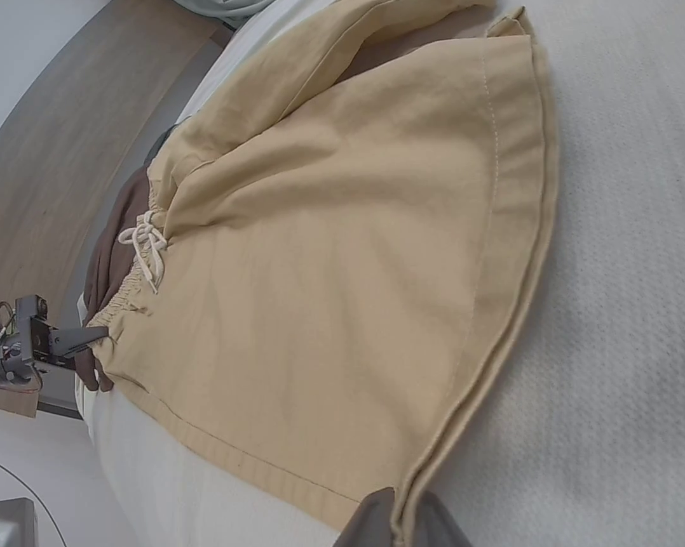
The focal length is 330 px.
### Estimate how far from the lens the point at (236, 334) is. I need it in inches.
It's about 6.9 in away.

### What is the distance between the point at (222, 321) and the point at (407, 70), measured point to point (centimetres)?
Looks like 16.3 cm.

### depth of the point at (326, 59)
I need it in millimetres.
I'd estimate 180 mm.

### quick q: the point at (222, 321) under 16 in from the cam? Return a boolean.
true

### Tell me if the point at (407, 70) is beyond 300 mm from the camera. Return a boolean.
false

